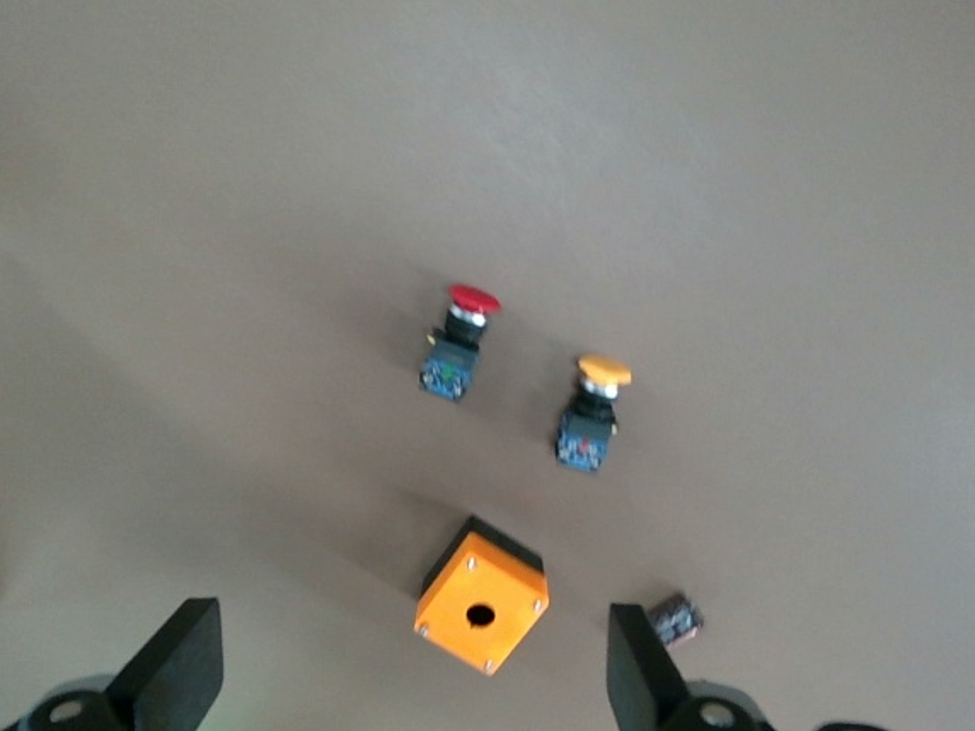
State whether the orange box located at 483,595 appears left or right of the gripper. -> right
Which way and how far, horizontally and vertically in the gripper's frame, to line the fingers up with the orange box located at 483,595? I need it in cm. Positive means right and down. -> (2.7, 13.2)
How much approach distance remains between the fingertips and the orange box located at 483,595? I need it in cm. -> 30.0
